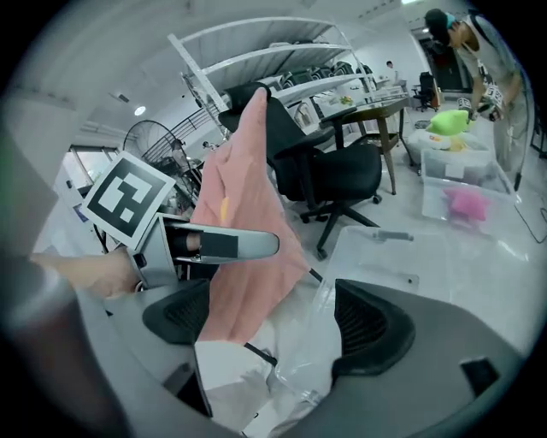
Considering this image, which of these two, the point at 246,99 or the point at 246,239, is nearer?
the point at 246,239

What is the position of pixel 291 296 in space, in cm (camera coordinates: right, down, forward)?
(11.7, 46.1, 66.5)

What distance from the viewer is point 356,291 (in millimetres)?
55

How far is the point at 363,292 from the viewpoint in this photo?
5.1 cm

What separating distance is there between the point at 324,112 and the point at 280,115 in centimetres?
134.7

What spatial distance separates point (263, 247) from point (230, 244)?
31 millimetres

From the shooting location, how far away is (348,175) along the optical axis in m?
0.496

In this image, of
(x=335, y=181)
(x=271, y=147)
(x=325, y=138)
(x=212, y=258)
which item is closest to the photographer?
(x=212, y=258)

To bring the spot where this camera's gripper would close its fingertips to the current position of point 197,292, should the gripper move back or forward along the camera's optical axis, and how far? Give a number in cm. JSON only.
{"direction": "back", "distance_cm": 5.0}

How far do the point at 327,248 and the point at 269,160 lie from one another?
2.103 ft

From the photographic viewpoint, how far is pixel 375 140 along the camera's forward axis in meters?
0.882

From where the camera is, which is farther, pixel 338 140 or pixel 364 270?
pixel 338 140

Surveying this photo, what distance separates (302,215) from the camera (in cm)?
105.7

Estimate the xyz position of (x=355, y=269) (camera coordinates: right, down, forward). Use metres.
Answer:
(0.453, 0.284, 0.591)

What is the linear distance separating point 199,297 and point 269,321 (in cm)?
77.1

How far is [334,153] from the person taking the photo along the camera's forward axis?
0.739m

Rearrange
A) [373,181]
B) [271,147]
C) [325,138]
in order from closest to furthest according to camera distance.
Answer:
[325,138], [373,181], [271,147]

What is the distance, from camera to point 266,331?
565 millimetres

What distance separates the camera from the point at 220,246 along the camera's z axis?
0.100m

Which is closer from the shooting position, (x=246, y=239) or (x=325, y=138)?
(x=246, y=239)

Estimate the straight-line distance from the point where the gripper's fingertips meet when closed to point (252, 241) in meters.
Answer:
0.033

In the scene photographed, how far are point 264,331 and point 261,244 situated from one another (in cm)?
75.8

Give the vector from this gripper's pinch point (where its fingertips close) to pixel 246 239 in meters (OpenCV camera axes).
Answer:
(-0.015, -0.033, 0.005)

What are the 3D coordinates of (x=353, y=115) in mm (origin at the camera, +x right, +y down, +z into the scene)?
(530, -649, 624)

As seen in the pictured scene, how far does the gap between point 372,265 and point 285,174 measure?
2.194ft

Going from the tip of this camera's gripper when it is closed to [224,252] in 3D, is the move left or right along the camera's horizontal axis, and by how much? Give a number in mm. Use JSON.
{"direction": "left", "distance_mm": 32}

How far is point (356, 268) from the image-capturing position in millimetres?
590
